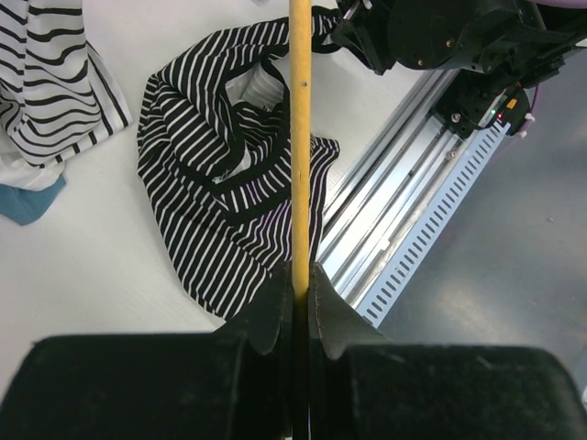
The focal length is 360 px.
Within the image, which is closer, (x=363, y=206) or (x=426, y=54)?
(x=426, y=54)

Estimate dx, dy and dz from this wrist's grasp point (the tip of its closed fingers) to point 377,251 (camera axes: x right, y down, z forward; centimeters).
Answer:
(10.4, 2.2, 32.4)

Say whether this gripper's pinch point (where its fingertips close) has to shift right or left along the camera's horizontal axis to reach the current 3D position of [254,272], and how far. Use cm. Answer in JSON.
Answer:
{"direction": "left", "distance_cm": 5.0}

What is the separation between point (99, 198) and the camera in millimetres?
391

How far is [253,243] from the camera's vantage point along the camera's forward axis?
1.302 ft

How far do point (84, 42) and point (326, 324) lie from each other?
28.6cm

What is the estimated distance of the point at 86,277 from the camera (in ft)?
1.25

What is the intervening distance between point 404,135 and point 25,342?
20.16 inches

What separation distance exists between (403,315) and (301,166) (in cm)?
41.8

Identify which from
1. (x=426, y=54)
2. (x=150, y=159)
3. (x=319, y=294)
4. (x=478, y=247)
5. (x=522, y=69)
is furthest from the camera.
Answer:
(x=478, y=247)

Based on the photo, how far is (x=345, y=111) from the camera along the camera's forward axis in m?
0.48

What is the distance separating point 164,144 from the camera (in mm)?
365

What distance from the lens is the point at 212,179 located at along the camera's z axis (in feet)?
1.07

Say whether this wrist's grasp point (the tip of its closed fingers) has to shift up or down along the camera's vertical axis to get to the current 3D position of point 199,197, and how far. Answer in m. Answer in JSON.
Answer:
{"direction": "up", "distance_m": 0.042}

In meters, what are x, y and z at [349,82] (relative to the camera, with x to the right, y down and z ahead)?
(0.070, -0.186, 0.482)

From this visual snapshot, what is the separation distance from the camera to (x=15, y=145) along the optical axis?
322 mm

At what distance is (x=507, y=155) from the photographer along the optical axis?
1.774 feet

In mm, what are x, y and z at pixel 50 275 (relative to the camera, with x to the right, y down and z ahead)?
(-260, 58, 373)

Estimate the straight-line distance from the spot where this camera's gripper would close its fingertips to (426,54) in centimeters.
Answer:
18.8

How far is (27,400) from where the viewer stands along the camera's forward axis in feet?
0.10

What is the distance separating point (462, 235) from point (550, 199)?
0.575 ft

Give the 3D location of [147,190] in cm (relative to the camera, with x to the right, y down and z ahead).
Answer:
(-16.0, -3.2, 37.8)

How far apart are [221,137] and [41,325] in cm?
27.1

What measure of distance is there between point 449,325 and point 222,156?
0.38 metres

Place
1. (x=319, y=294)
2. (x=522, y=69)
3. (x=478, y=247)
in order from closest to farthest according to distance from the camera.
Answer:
1. (x=319, y=294)
2. (x=522, y=69)
3. (x=478, y=247)

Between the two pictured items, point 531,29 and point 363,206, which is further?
point 363,206
